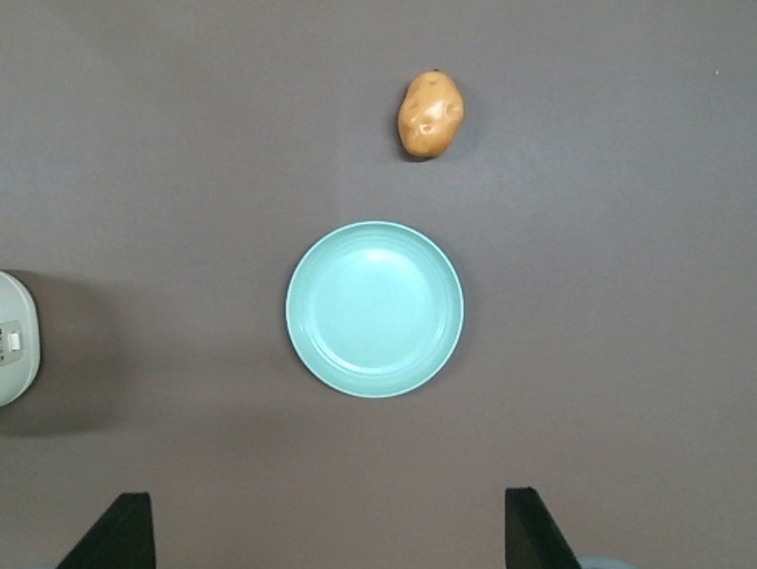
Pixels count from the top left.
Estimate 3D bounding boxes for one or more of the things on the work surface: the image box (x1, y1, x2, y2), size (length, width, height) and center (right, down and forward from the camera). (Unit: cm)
- brown potato: [399, 70, 465, 158]; [8.8, 6.4, 5.2]; [5.6, -18.2, 65.1] cm
- light blue plate: [286, 221, 463, 397]; [19.4, 19.3, 1.9]; [-0.4, 3.0, 68.1] cm

